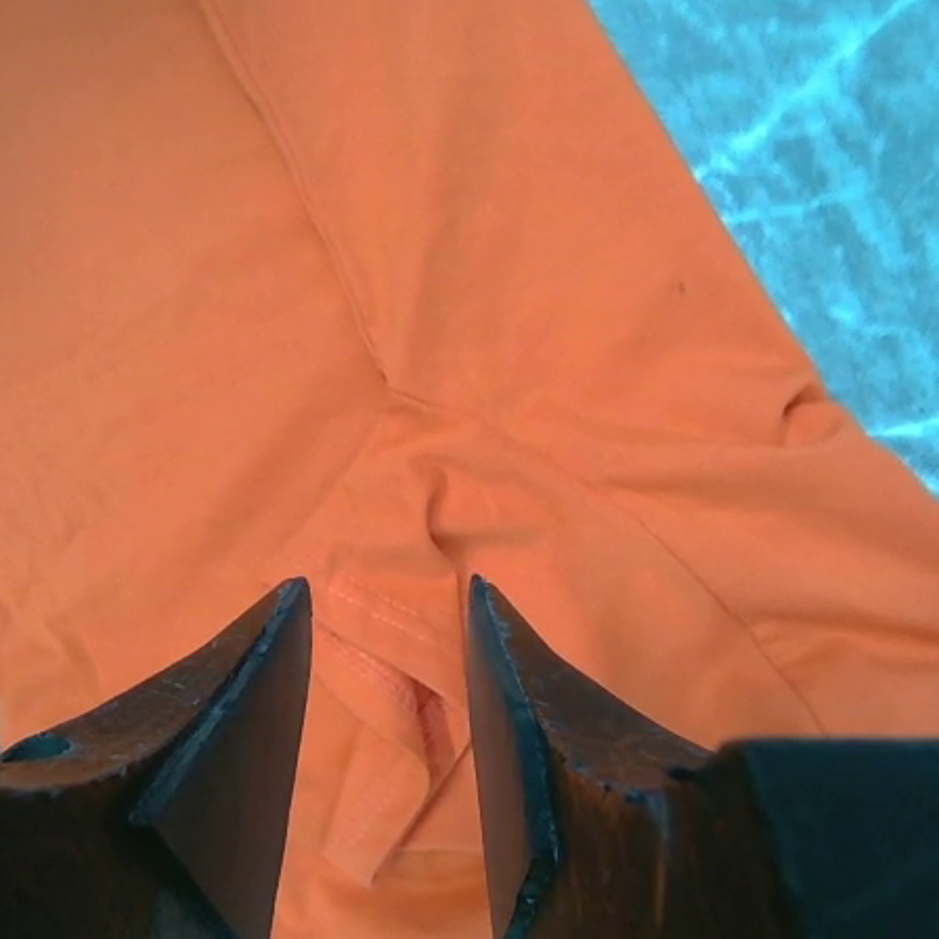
Compared with the jaws, the orange cloth located at (158, 309) is off to the left.
The depth of the orange cloth located at (158, 309) is 297 mm.
